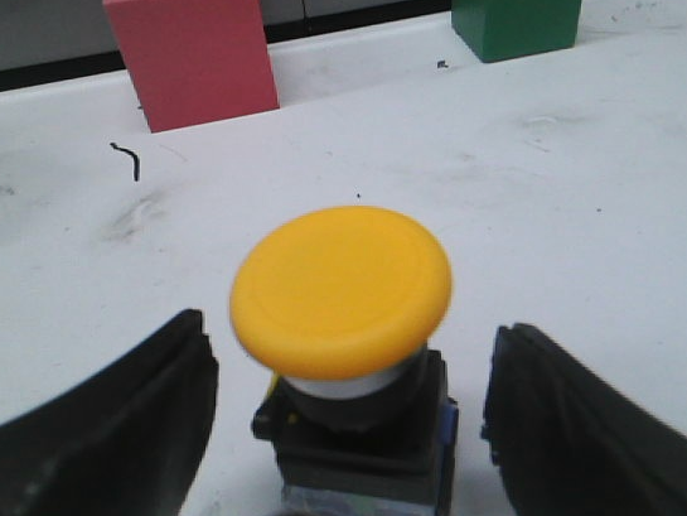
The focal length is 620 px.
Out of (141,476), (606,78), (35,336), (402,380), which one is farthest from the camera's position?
(606,78)

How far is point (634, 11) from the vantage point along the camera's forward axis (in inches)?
12.75

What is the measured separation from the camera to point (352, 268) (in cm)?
10.3

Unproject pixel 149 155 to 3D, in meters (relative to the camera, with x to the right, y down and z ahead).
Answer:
(-0.083, -0.044, 0.268)

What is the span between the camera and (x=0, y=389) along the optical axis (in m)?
0.19

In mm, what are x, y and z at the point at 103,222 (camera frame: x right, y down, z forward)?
(-90, -14, 237)

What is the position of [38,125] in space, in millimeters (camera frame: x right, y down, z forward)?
(-143, -62, 294)

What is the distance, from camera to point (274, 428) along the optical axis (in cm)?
12.5

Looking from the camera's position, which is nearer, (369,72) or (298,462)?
(298,462)

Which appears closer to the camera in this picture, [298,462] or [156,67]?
[298,462]

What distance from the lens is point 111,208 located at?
0.24 m

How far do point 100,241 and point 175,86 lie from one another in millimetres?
79

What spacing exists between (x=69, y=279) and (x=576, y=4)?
0.816 feet

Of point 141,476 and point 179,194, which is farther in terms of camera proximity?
point 179,194

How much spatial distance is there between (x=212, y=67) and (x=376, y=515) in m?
0.20

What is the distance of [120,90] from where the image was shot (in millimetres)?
311

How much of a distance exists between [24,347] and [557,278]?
16.8 centimetres

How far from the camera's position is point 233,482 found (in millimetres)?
160

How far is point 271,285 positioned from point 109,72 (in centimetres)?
27.0

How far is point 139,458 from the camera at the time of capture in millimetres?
86

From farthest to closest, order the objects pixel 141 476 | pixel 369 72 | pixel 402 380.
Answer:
1. pixel 369 72
2. pixel 402 380
3. pixel 141 476

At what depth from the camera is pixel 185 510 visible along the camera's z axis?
0.16 m

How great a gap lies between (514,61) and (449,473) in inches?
8.79
